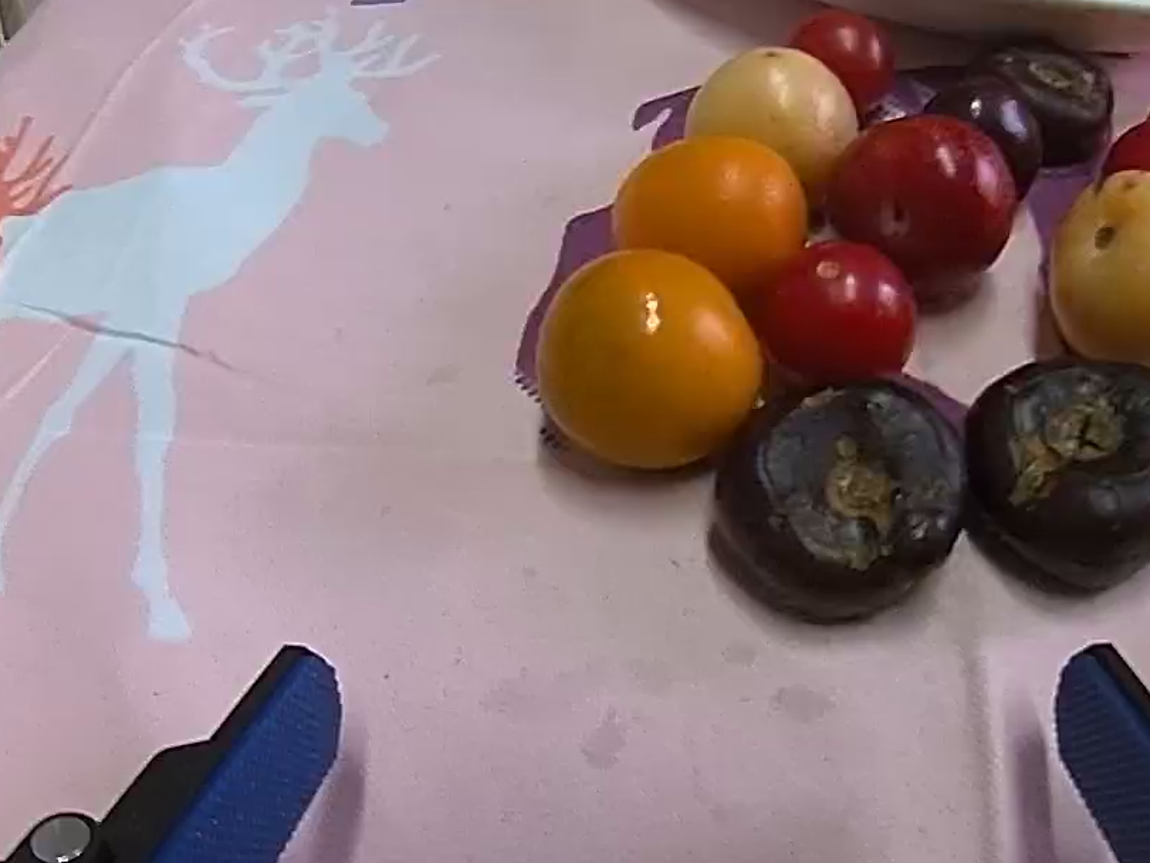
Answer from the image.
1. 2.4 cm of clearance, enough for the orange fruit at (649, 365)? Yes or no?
No
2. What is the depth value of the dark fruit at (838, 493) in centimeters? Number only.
13.4
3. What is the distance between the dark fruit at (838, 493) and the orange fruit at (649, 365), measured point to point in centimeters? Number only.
3.6
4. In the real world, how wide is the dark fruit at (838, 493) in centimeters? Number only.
3.9
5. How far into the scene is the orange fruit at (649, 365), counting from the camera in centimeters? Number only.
13.9
